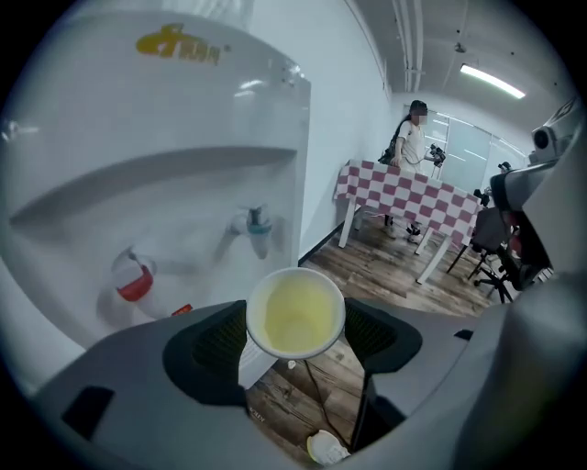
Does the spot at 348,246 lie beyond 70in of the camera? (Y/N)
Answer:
N
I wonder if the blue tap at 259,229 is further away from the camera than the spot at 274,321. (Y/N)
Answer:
Y
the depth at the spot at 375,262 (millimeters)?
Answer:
1029mm
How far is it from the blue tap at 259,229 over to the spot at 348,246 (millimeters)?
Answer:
1198mm
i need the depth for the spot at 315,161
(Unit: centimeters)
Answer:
63.8cm
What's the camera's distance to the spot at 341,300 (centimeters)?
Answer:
7.8cm
